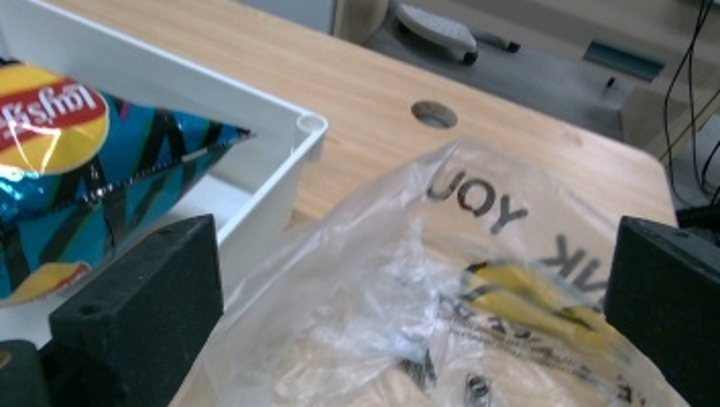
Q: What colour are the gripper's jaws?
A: The gripper's jaws are black.
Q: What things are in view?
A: In view are a Lay's packet in a bin, a printed clear plastic bag, a desk, some cables and the gripper's jaws.
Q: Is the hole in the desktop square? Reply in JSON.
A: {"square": false, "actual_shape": "round"}
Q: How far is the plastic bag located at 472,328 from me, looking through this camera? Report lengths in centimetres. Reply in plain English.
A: I'd estimate 27.6 cm.
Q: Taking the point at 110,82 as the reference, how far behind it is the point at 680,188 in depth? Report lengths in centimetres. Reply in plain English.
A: The point at 680,188 is farther by 120.7 cm.
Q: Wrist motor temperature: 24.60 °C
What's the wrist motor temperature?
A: The wrist motor temperature is 24.60 °C.
